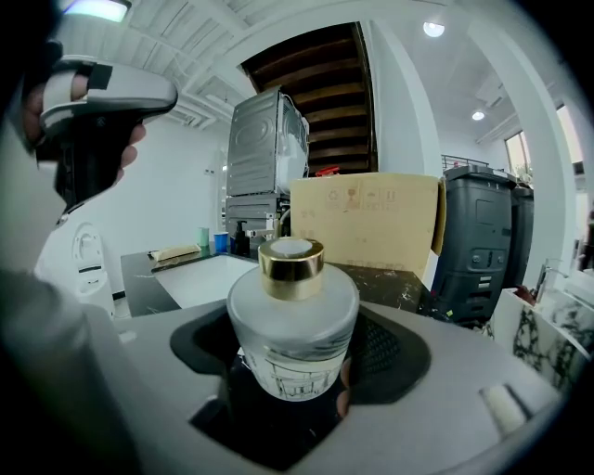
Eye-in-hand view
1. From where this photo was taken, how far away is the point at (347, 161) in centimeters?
The point at (347, 161) sits about 192.1cm away.
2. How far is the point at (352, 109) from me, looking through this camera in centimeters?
Close to 123.9cm.
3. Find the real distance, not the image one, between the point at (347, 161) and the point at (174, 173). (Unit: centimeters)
About 262.4cm.
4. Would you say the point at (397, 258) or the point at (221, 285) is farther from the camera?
The more distant is the point at (221, 285).
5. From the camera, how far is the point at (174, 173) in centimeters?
I'd say 161.2cm.
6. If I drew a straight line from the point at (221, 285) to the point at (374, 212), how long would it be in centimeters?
Around 63.1cm.
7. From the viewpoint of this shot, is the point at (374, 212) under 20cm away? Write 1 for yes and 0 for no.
0
